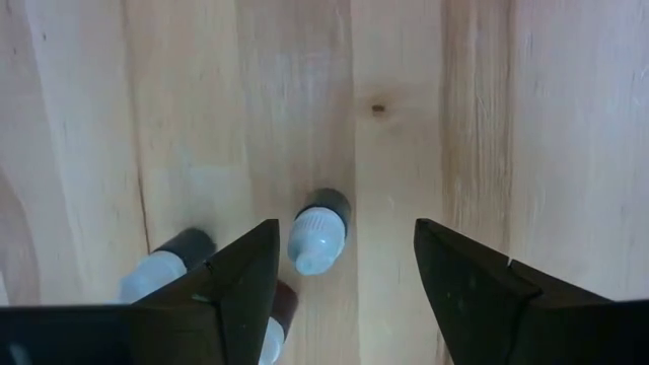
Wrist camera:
- Gripper needs to go left or right to reach the small bottle at pixel (320, 224)?
- left
- In the wrist-mounted camera's picture, how far above or below the tool's aim does the small bottle at pixel (320, 224) appear?
- up: 7 millimeters
